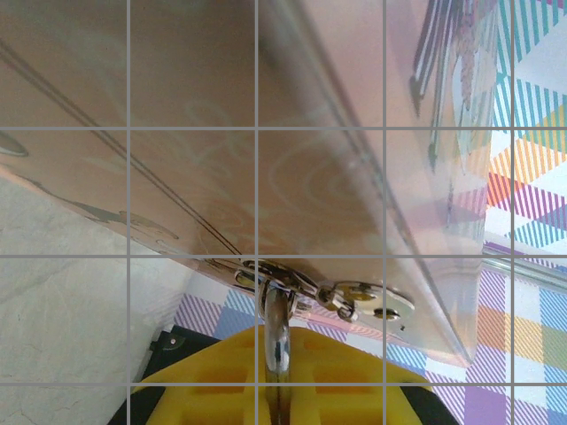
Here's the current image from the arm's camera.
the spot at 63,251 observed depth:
20.4 cm
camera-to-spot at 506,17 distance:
38.6 cm
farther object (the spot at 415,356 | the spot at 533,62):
the spot at 415,356
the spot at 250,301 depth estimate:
72.3 cm
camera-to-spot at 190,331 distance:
51.1 cm
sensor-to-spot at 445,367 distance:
72.0 cm
